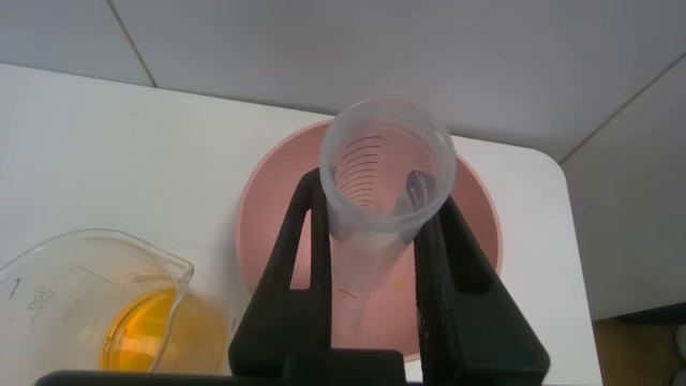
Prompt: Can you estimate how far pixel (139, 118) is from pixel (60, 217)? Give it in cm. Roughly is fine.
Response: 10 cm.

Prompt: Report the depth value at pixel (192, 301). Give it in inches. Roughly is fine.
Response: 9 in.

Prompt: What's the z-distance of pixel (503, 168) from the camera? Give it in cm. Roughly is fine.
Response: 31 cm.

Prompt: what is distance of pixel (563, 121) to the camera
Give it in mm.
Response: 291 mm.

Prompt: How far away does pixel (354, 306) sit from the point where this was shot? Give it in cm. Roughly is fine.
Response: 23 cm.

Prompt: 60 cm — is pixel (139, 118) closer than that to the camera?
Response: Yes.

